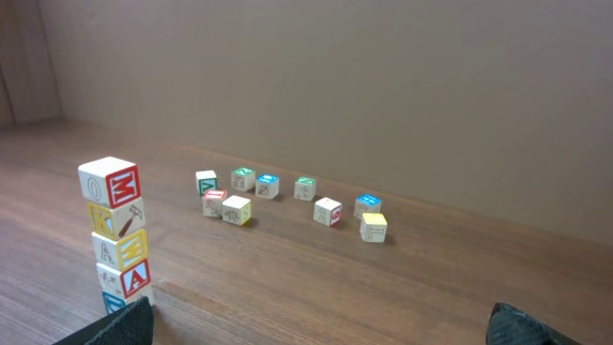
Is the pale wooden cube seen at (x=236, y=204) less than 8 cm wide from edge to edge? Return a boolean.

true

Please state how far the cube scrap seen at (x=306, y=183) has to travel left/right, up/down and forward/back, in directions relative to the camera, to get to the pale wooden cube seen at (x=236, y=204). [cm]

9.5 to the left, 3.1 down and 8.7 back

